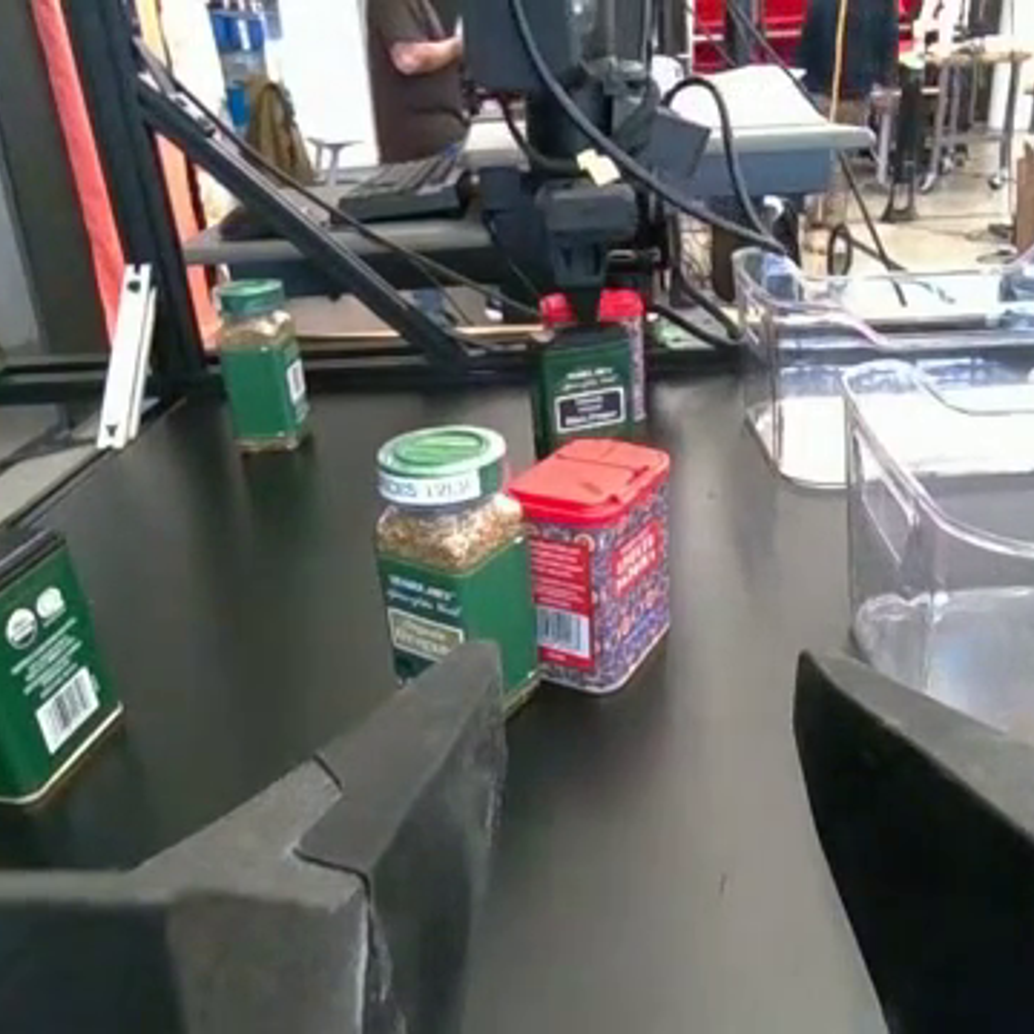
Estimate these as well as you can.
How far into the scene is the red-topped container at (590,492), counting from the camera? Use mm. 353mm
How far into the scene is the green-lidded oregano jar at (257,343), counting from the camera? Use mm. 638mm
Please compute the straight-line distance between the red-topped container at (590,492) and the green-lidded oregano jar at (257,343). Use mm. 379mm
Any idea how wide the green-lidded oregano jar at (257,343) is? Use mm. 55mm
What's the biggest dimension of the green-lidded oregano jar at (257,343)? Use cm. 12.2cm
